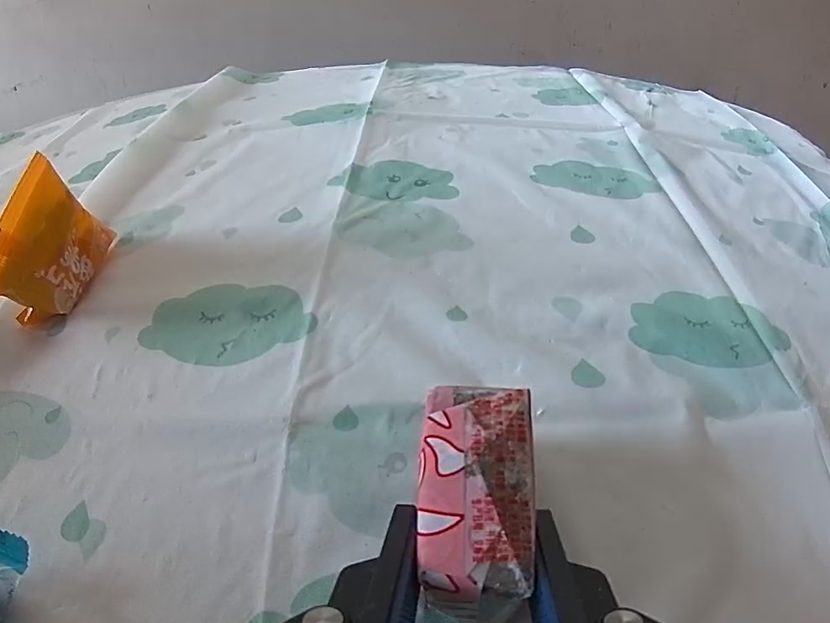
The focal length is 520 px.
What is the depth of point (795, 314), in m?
0.199
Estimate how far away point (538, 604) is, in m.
0.092
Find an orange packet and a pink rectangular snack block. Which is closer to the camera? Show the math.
Orange packet: pixel (45, 251), depth ≈ 15.7 cm
Pink rectangular snack block: pixel (475, 487), depth ≈ 10.5 cm
Comparison: 10.5 < 15.7
Closer: pink rectangular snack block
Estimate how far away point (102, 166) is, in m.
0.278
